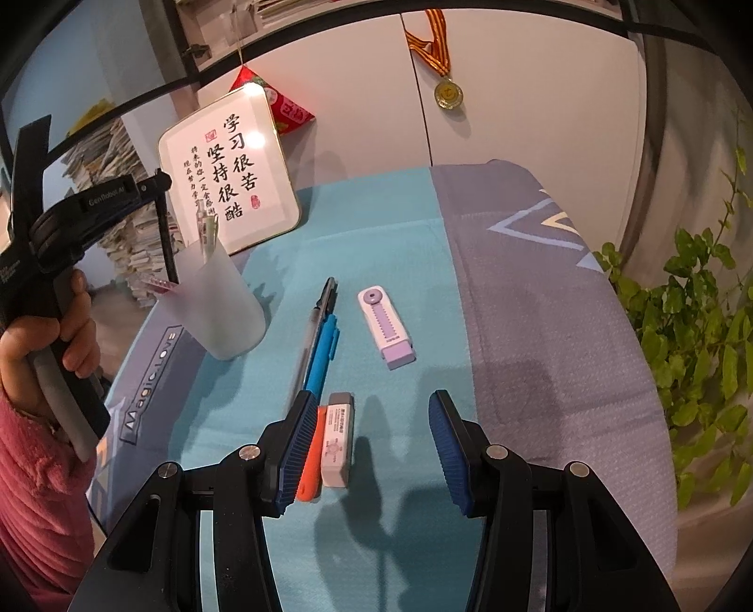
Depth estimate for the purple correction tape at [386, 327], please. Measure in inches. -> 8.5
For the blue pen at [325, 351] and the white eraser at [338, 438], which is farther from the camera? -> blue pen
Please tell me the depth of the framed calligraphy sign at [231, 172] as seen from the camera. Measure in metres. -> 0.335
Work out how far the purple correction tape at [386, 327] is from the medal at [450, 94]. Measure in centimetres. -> 50.8
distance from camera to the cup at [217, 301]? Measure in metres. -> 0.210
